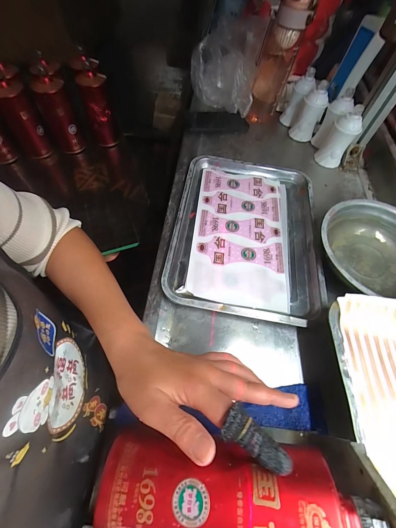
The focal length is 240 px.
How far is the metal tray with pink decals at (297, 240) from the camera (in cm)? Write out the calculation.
Endpoints: (163, 268), (327, 298)
Real size ≈ 30.7 cm
Apparent size = √((327 - 163)² + (298 - 268)²) = 167 px
Depth = focal length · real size / apparent size = 240 · 30.7 / 167 = 44.1 cm
